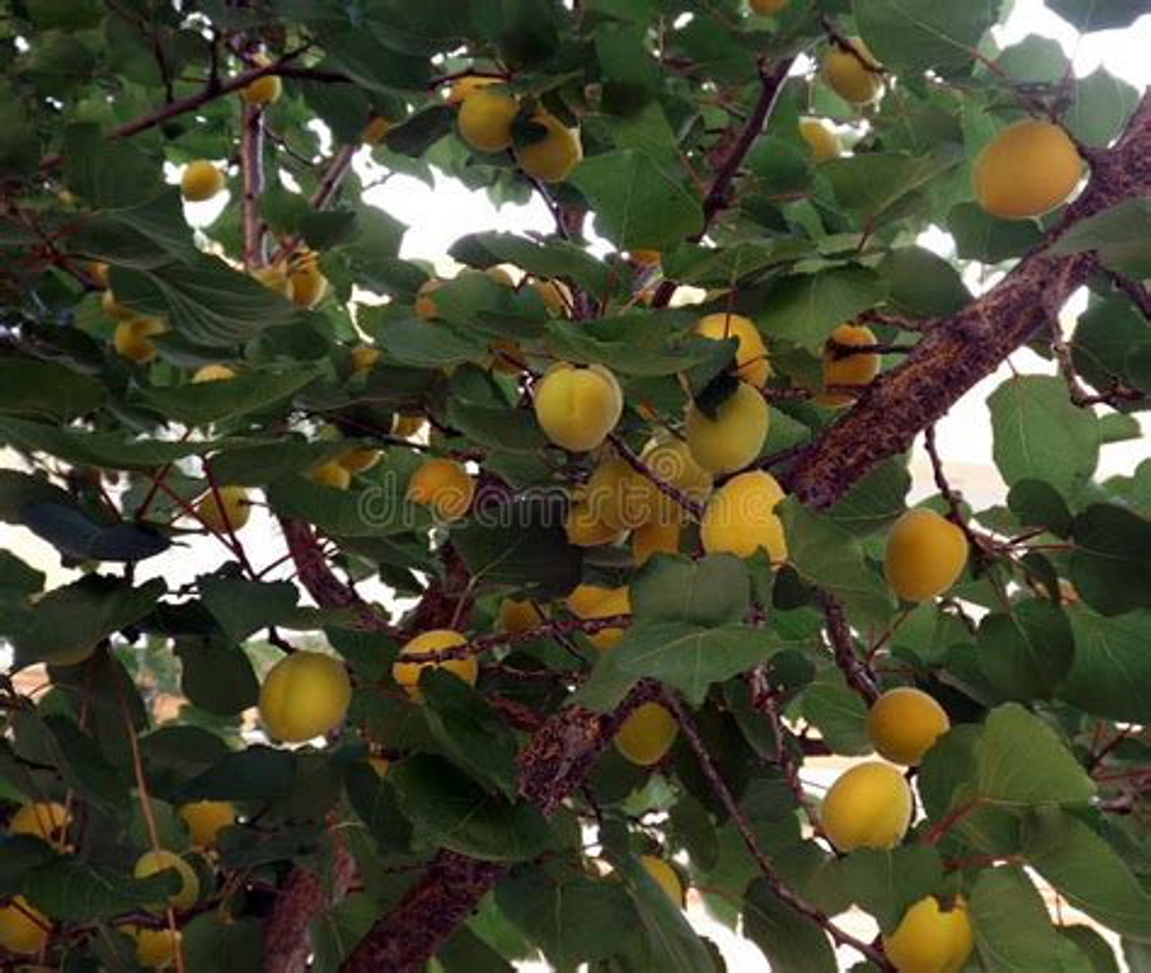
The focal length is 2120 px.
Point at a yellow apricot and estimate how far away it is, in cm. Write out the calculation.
Position in the image: (1025, 171)
Edge pixels: (977, 195), (1074, 144)
Apparent size = √((1074 - 977)² + (195 - 144)²) = 110 px
Actual size ≈ 4.3 cm
Distance = focal length × actual size / apparent size = 2120 × 4.3 / 110 = 82.9 cm
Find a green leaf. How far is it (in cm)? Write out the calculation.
Position in the image: (205, 302)
Edge pixels: (110, 282), (297, 319)
Apparent size = √((297 - 110)² + (319 - 282)²) = 191 px
Actual size ≈ 8.3 cm
Distance = focal length × actual size / apparent size = 2120 × 8.3 / 191 = 92.1 cm
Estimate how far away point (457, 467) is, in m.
0.98
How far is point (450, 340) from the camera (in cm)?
82.3
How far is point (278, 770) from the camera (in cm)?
98.3
